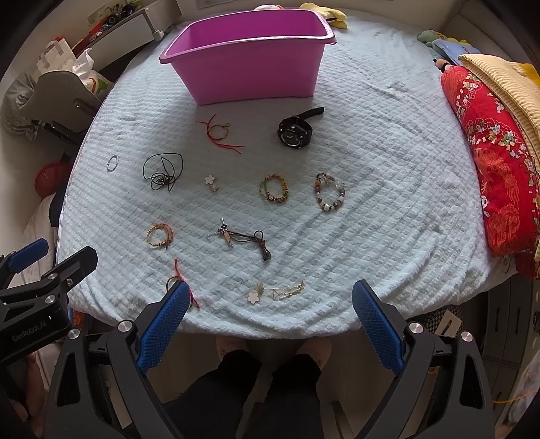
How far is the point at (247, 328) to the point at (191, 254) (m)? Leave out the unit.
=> 0.164
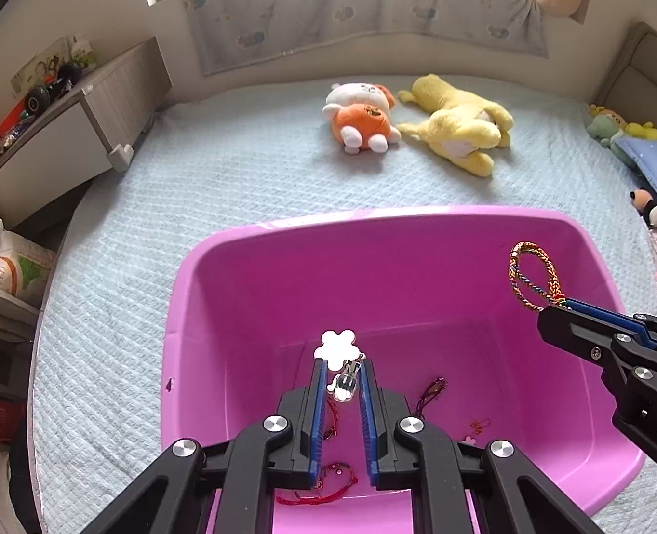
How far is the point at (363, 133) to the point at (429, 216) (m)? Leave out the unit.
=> 0.348
